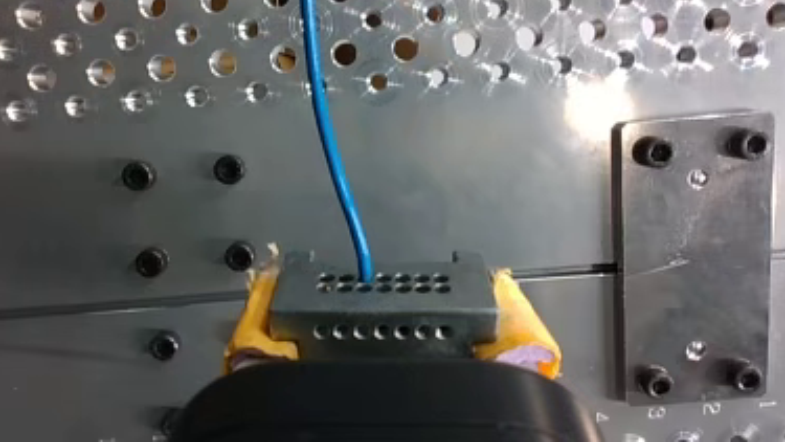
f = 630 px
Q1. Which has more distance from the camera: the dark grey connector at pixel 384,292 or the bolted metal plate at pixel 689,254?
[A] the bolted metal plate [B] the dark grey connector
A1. [A]

